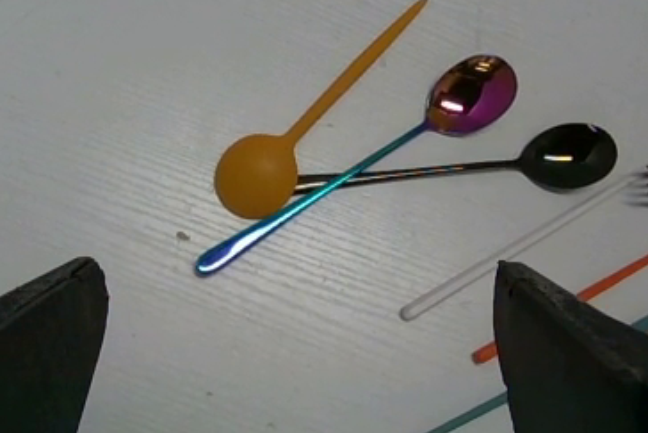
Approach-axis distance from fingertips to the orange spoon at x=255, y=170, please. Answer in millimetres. Something like 158 mm.
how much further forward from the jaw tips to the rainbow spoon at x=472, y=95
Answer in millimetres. Roughly 209 mm ahead of the tips.
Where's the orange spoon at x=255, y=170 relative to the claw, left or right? Left, judging by the image.
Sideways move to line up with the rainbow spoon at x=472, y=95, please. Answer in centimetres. It comes to 8.8 cm right.
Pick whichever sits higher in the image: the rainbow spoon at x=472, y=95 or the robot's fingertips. The rainbow spoon at x=472, y=95 is higher in the image.
